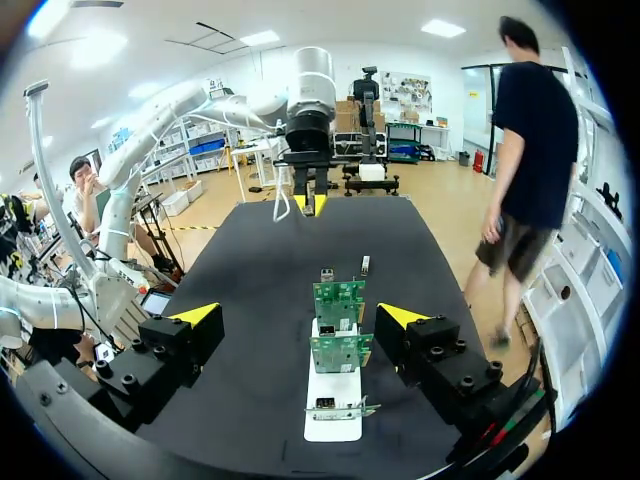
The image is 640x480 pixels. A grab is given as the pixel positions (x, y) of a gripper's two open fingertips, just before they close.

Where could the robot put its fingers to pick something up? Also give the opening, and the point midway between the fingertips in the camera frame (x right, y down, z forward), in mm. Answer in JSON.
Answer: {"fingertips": [[302, 352], [376, 342]], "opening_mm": 84, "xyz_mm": [38, 128, 207]}

